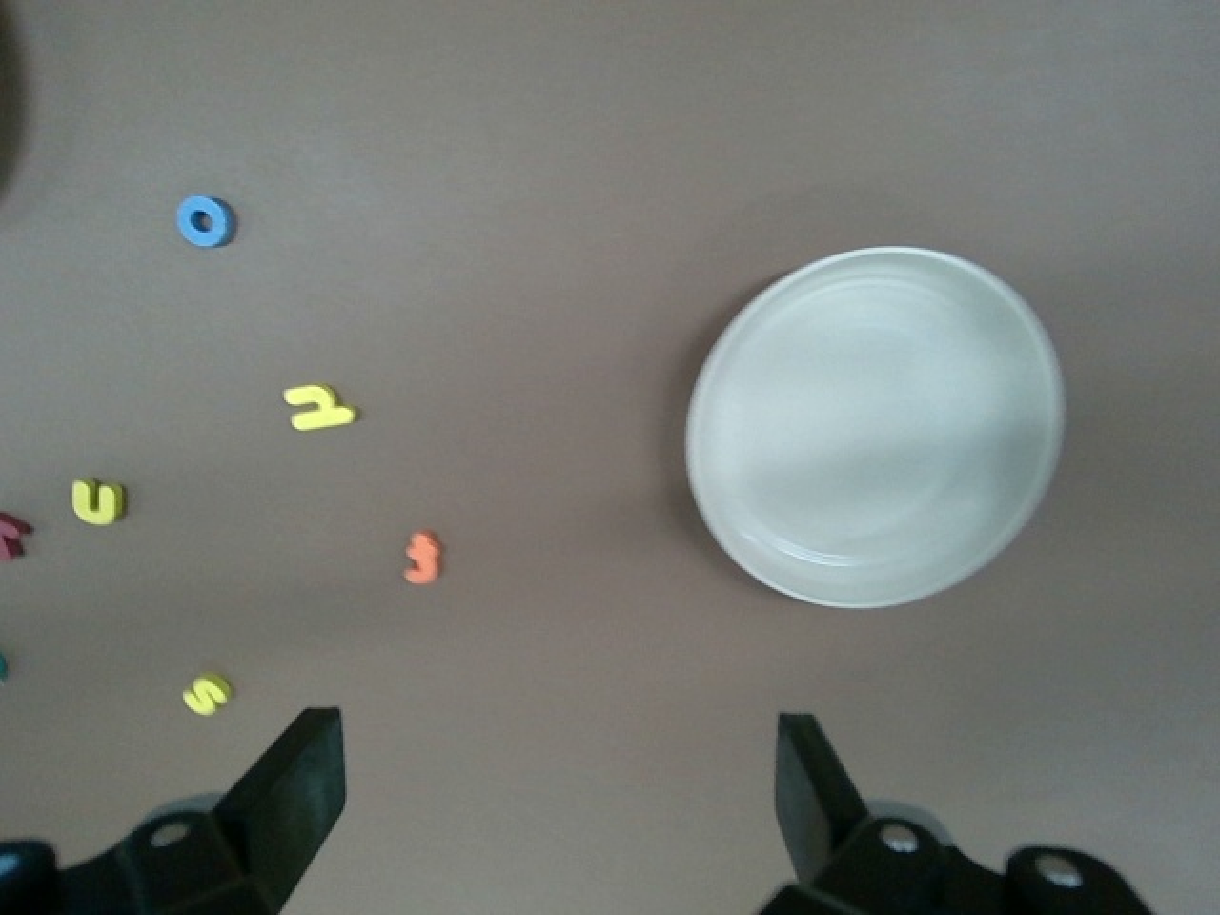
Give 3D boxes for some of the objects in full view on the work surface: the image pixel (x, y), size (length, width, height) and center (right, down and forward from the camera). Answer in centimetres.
- white plate: [877, 426], [19.4, 19.4, 2.2], [14.2, -1.2, 40.4] cm

